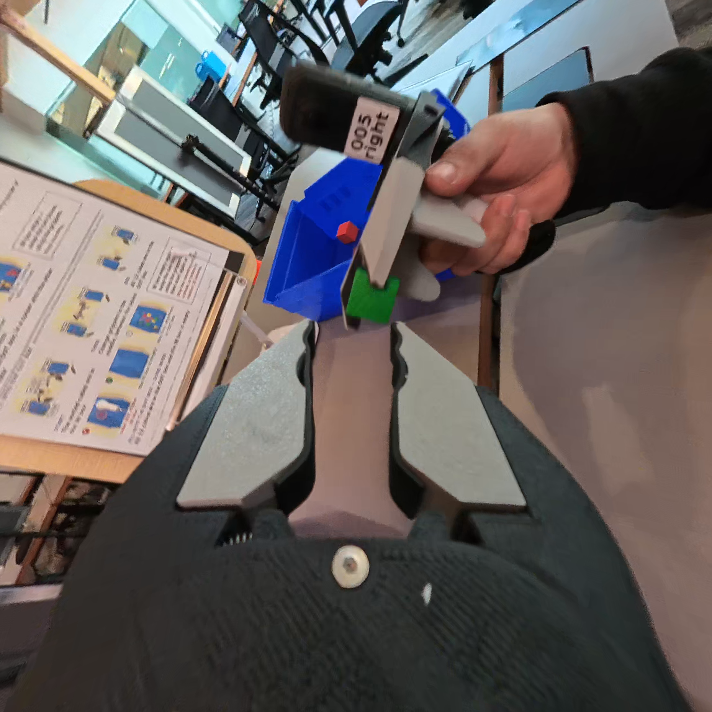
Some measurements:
**Question:** please estimate depth for the red cube at column 347, row 231
Use a full sentence.
**Answer:** By my estimate, the red cube at column 347, row 231 is 20.6 inches from the camera.

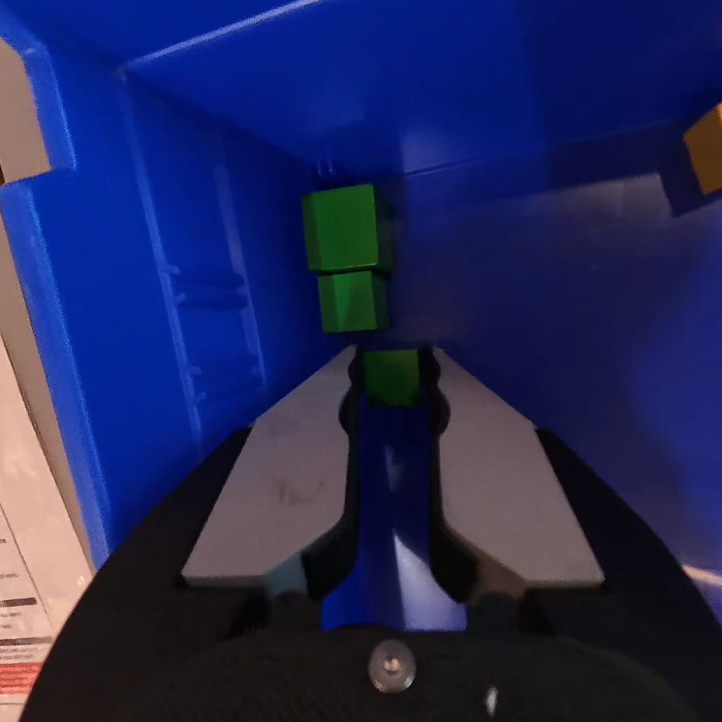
**Question:** please estimate depth for the blue box at column 229, row 67
Use a full sentence.
**Answer:** By my estimate, the blue box at column 229, row 67 is 3.8 inches from the camera.

